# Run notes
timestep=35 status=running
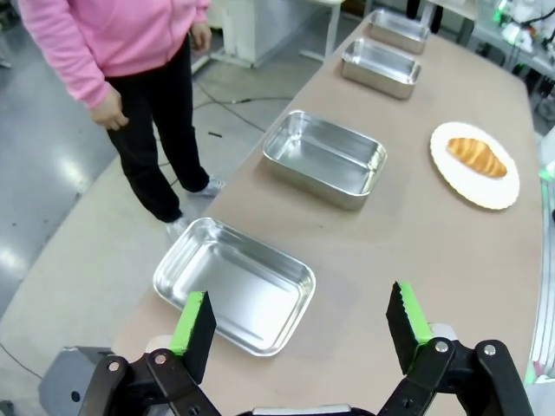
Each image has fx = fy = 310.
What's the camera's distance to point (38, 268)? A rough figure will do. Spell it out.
One hundred twenty-six centimetres

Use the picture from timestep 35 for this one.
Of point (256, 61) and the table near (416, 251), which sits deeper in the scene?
Point (256, 61)

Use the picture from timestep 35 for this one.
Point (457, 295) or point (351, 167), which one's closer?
Point (457, 295)

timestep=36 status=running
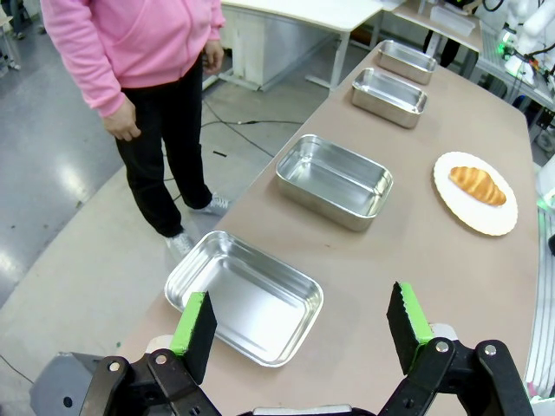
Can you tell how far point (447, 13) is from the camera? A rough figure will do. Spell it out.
One hundred thirty-three centimetres

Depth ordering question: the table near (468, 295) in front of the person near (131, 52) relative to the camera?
Yes

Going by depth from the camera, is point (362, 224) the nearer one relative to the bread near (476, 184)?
Yes

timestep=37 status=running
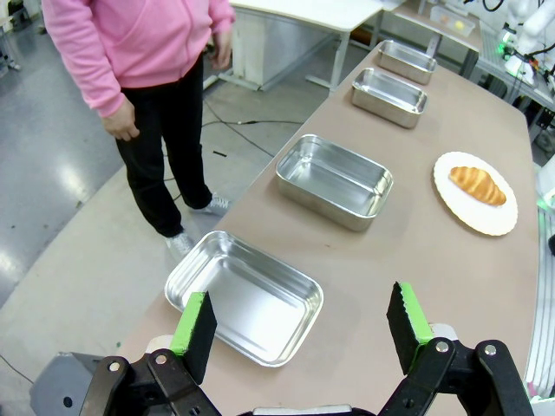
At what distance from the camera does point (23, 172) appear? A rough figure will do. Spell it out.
One hundred sixty centimetres

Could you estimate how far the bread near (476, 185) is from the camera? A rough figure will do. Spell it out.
Fifty-eight centimetres

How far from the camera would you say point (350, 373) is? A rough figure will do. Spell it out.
Thirty-nine centimetres

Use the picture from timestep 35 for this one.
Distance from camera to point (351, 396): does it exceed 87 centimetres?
No

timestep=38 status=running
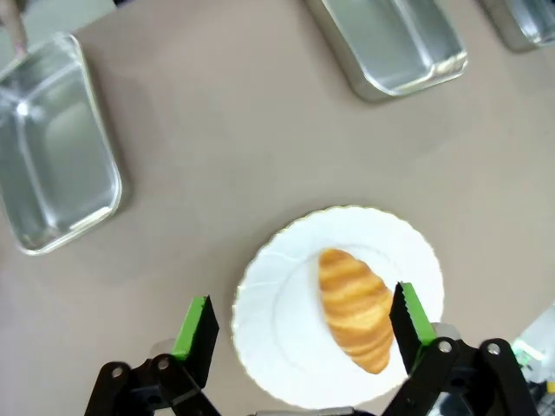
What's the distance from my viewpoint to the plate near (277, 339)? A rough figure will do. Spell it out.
Twenty-nine centimetres

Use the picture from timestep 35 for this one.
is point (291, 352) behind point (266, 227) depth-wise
No

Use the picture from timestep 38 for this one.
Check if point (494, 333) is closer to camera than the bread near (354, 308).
No

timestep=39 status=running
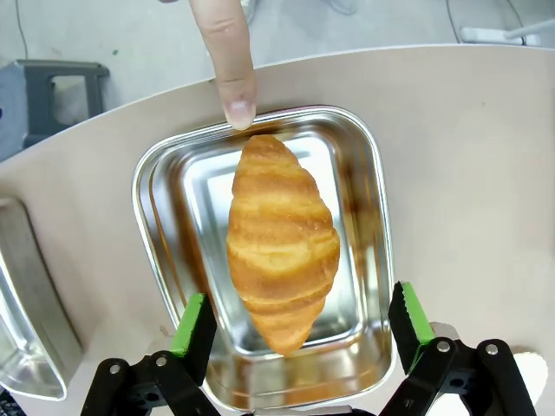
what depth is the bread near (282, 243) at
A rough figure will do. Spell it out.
Fourteen centimetres

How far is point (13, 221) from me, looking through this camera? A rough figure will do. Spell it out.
Eighteen centimetres

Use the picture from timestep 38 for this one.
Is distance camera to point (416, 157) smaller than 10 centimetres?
No

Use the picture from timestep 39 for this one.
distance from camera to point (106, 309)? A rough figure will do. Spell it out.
Twenty-two centimetres

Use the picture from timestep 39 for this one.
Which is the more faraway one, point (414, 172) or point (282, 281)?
Point (414, 172)

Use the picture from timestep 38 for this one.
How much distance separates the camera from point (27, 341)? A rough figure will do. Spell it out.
Twenty-six centimetres

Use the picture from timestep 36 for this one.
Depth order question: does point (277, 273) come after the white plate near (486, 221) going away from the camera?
No

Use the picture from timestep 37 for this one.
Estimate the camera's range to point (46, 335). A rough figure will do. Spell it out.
One hundred seven centimetres

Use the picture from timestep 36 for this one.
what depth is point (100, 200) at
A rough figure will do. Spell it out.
One hundred fifty-two centimetres

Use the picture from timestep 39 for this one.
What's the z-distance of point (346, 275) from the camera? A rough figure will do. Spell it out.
Twenty-one centimetres

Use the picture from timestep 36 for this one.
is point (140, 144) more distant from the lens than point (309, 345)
Yes

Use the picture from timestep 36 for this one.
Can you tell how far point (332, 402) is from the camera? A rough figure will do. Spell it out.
Thirty-seven centimetres

